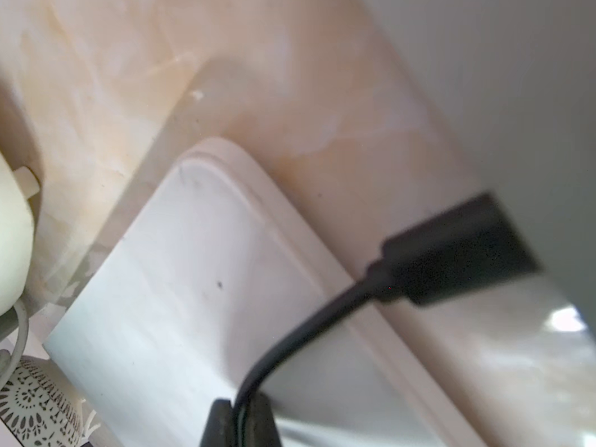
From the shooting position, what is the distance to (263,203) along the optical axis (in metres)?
0.07

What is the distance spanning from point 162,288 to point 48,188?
76mm

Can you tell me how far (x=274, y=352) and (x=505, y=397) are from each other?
0.04 meters

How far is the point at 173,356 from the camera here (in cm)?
12.2

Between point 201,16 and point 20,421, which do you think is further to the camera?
point 20,421

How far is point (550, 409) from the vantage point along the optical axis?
0.233ft

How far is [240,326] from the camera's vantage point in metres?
0.09

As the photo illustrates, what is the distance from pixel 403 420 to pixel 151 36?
0.08 meters

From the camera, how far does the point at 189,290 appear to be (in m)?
0.09

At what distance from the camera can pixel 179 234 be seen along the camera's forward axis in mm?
83

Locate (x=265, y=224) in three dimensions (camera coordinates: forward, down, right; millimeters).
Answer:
(67, 0, -6)

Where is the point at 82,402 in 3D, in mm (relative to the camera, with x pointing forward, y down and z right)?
(310, 147, -190)

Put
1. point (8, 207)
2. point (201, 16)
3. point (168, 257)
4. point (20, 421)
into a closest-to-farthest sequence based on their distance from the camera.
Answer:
point (201, 16)
point (168, 257)
point (8, 207)
point (20, 421)

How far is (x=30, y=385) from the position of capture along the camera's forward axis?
27.0cm

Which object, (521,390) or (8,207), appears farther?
(8,207)

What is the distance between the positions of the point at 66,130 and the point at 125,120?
0.112 ft

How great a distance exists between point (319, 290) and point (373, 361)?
16 mm

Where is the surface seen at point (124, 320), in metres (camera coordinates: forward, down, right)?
(0.133, 0.033, -0.065)

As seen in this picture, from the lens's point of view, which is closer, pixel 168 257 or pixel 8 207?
pixel 168 257

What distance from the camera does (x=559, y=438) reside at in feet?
0.24

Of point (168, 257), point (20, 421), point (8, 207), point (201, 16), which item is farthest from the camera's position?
point (20, 421)

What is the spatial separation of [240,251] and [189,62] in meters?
0.04

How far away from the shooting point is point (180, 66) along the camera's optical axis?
69 millimetres
